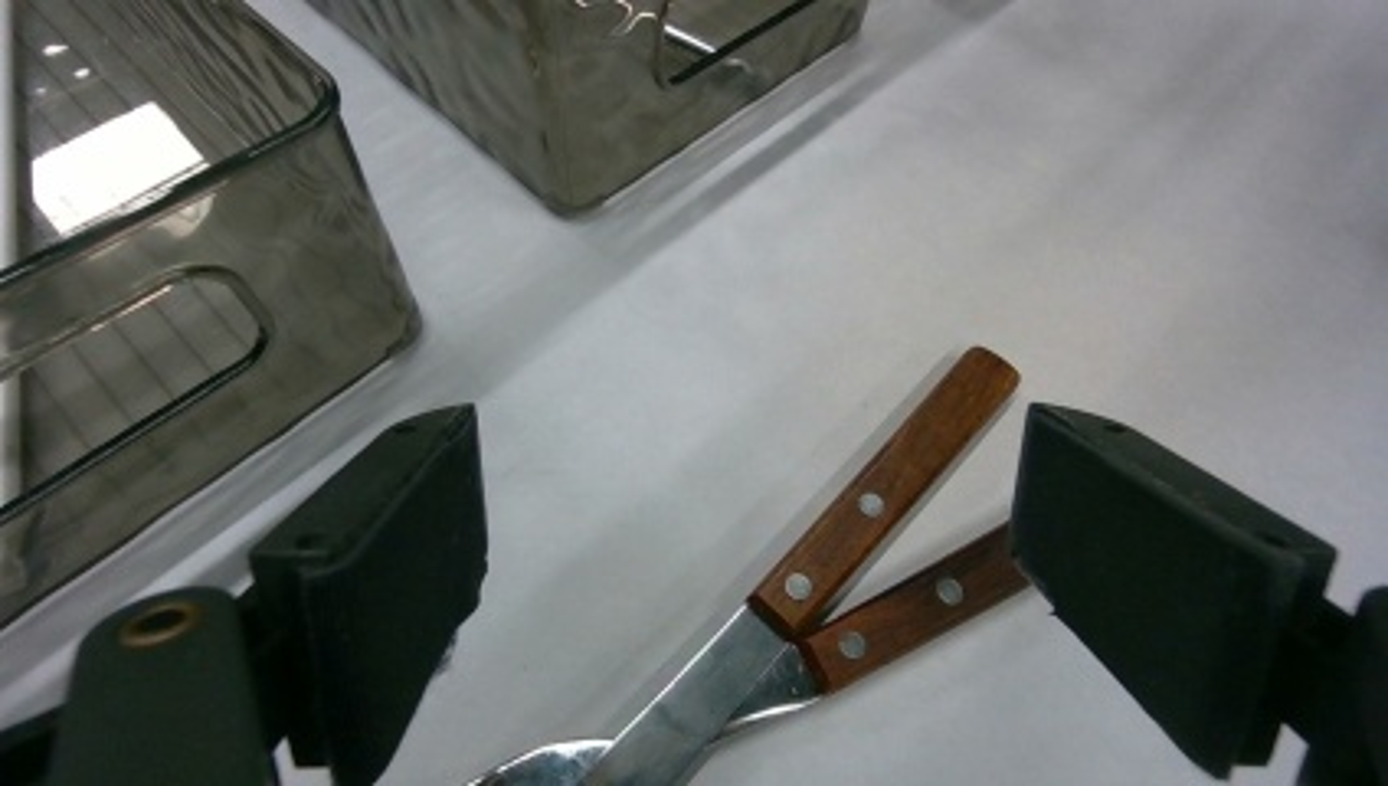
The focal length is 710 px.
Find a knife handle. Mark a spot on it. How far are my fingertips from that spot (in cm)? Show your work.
Where the fingertips would meet: at (753, 440), depth: about 11.4 cm
Knife handle: at (836, 548), depth: about 16.3 cm
Ahead = object depth - fingertip depth = 16.3 - 11.4 = 4.9 cm
Right of the fingertips: about 2.3 cm
Down from the fingertips: about 2.8 cm
Distance = sqrt(ahead^2 + right^2 + down^2) = sqrt(4.9^2 + 2.3^2 + 2.8^2) = 6.1 cm
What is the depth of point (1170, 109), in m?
0.27
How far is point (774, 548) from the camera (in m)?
0.17
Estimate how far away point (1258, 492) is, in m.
0.19
